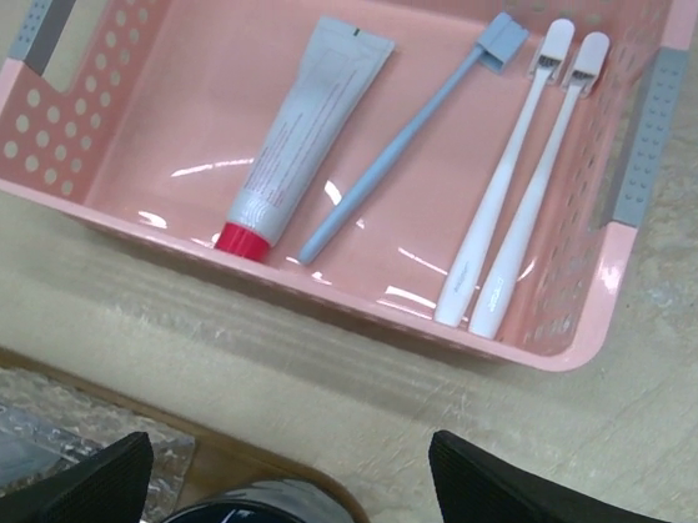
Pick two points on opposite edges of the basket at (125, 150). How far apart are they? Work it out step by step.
True span: about 29.7 cm
Edge pixels: (19, 35), (650, 192)
Span in pixels = sqrt((650 - 19)^2 + (192 - 35)^2) = 650 px
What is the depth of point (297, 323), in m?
0.306
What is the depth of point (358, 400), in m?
0.293
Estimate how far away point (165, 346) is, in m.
0.315
